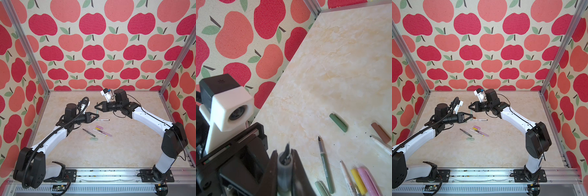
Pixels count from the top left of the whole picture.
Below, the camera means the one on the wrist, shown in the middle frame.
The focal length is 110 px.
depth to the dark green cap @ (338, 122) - 30.0 centimeters.
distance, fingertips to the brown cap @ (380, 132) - 25.3 centimeters.
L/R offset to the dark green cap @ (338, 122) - Right by 15.2 centimeters.
